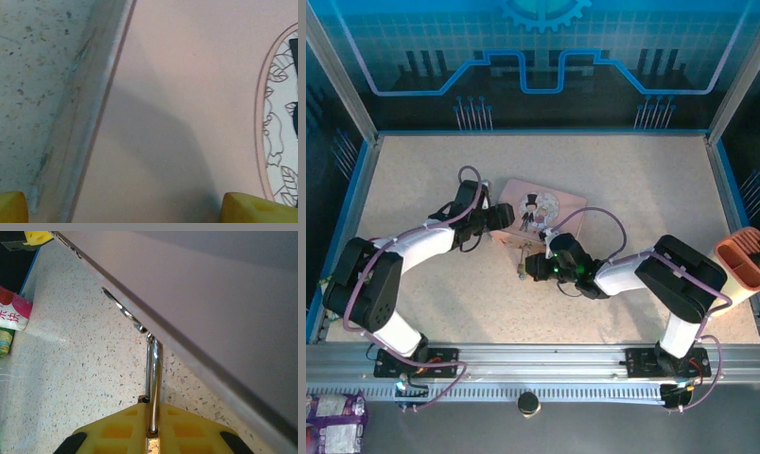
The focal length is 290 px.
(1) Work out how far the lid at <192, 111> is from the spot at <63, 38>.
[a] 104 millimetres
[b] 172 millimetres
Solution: a
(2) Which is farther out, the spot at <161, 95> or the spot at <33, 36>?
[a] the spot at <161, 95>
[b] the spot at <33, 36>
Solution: b
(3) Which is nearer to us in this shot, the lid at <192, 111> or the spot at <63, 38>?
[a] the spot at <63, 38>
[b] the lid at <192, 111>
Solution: b
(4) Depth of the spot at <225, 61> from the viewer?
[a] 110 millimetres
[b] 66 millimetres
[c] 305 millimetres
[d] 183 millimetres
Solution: a
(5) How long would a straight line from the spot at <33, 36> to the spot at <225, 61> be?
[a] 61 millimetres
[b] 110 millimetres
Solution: b
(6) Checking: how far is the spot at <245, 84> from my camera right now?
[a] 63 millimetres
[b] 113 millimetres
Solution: b
